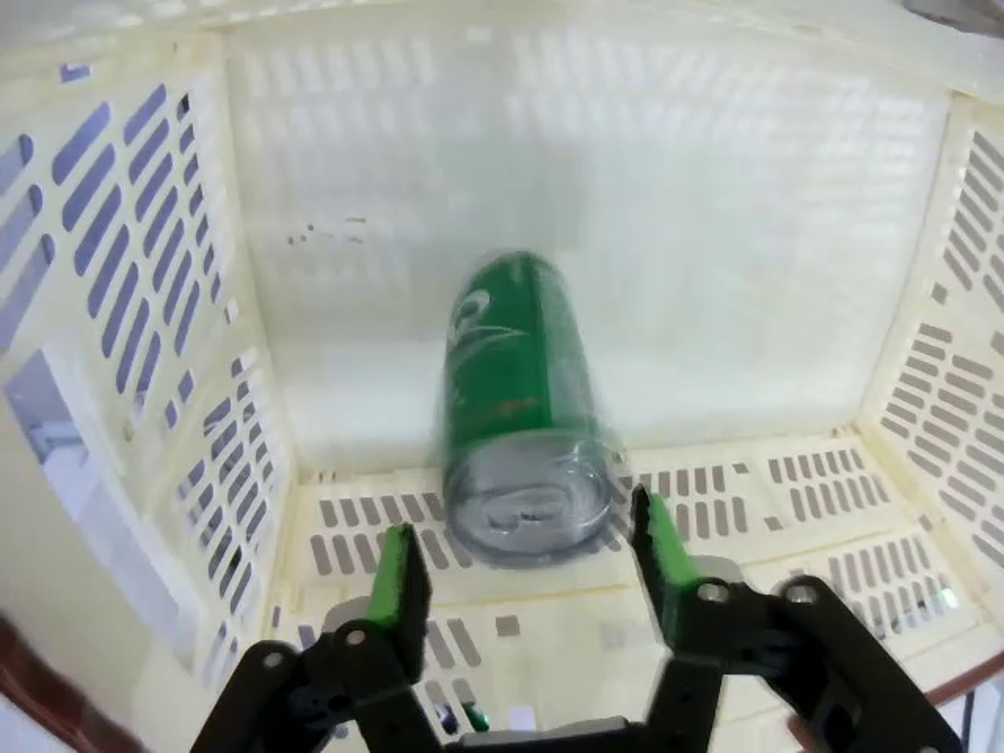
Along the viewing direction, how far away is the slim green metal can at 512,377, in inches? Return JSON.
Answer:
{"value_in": 6.5}
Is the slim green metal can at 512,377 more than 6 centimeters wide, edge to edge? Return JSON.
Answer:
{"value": false}
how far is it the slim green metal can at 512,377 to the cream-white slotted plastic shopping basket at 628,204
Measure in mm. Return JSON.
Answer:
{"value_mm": 122}
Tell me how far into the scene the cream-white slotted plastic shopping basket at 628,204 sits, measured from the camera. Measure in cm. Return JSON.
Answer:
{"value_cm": 24.2}
